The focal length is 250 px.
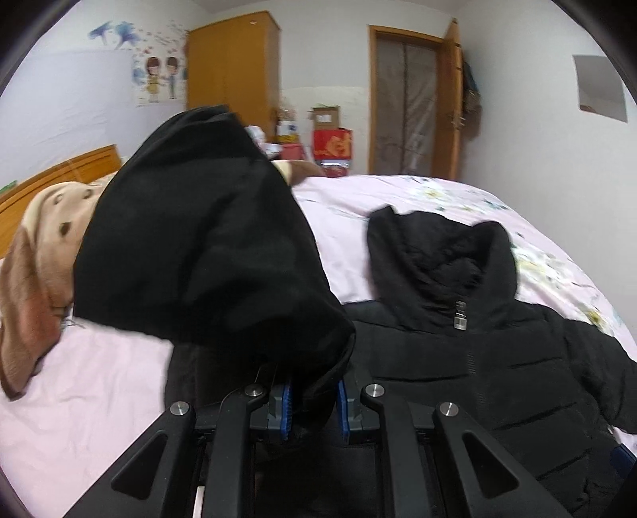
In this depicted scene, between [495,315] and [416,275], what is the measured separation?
13.8 cm

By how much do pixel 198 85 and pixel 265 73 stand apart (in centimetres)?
65.7

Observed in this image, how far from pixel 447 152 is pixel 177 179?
251.8 cm

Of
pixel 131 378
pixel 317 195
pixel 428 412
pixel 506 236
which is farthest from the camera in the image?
pixel 317 195

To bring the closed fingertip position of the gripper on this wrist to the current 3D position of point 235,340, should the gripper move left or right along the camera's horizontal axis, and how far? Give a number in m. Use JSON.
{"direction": "left", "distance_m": 0.025}

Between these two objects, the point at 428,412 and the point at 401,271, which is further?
the point at 401,271

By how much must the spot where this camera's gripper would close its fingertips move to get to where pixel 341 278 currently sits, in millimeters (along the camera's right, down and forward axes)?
(47, -35, 295)

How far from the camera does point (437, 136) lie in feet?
7.345

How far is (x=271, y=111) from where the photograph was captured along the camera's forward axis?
6.035 ft

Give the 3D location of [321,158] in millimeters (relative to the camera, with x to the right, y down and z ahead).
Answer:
(70, -1236, 2301)

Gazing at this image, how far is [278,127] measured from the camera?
2.073m

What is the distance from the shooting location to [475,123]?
1.631m

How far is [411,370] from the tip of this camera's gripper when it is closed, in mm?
170

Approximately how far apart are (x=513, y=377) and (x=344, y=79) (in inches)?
110.53

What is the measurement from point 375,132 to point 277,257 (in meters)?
2.791

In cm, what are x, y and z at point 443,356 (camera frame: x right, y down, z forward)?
(15.3, 9.2, 25.3)

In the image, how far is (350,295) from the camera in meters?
0.393

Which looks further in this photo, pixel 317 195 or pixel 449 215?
pixel 317 195

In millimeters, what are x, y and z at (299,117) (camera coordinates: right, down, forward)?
(-154, -1691, 2160)

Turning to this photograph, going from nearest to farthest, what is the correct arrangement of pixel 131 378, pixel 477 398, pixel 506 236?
1. pixel 477 398
2. pixel 131 378
3. pixel 506 236

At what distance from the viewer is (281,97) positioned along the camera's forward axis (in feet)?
6.616

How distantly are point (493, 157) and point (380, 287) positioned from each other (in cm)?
212.1

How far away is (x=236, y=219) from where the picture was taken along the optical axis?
0.072 metres

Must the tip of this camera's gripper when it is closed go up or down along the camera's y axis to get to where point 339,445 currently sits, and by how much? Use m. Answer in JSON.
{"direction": "down", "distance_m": 0.114}

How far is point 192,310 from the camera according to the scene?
0.067m

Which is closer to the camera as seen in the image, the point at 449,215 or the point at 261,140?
the point at 449,215

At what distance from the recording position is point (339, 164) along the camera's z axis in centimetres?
232.9
